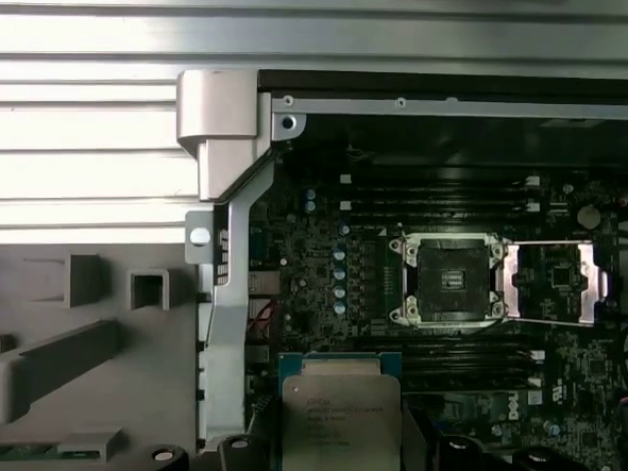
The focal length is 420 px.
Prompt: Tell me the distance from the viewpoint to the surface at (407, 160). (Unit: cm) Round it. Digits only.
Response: 33

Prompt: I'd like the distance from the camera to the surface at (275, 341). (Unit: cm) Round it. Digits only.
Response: 32

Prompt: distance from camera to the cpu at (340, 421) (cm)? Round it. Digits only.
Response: 15

